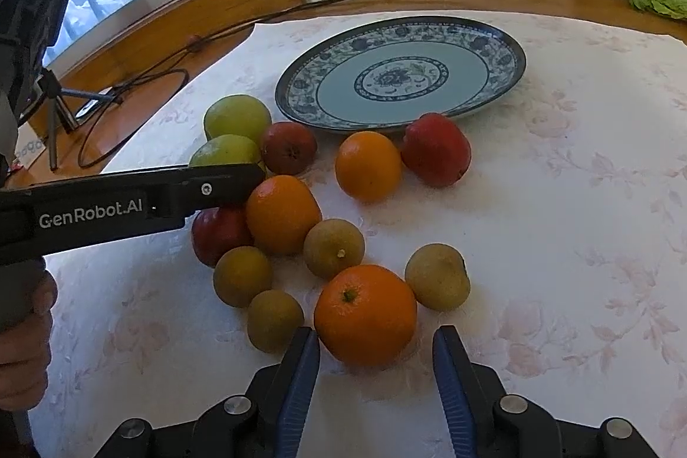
Side to side, the width of the red fruit near (437,151) is about 3.4cm.
Of the brown fruit near (289,146) and the red fruit near (437,151), the lower depth value goes to the red fruit.
Measured in 3D, the distance from the blue patterned plate near (381,74) to the brown fruit near (289,146) is 10.7cm.
The distance between the lens and the blue patterned plate is 24.9cm.
